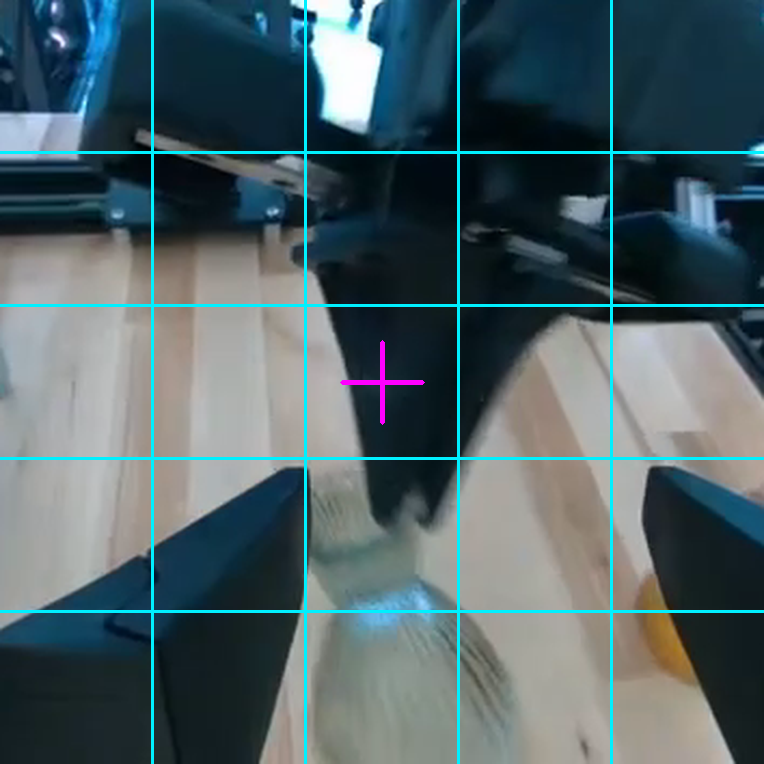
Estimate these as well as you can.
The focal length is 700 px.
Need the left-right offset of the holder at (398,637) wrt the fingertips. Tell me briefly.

0.8 inches to the left.

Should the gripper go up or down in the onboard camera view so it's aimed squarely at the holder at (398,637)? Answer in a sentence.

It's down.

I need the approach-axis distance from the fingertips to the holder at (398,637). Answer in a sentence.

I'd say 6.8 inches.

